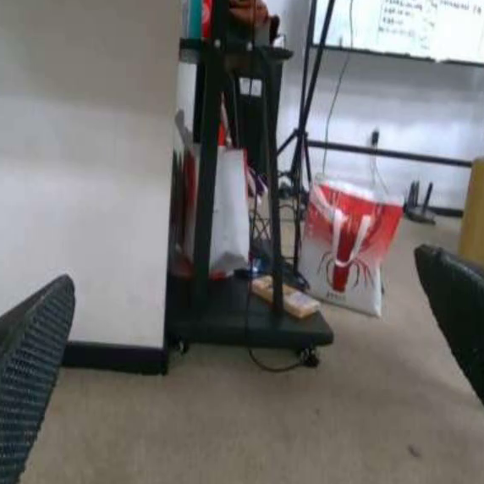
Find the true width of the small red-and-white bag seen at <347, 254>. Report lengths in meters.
0.27 m
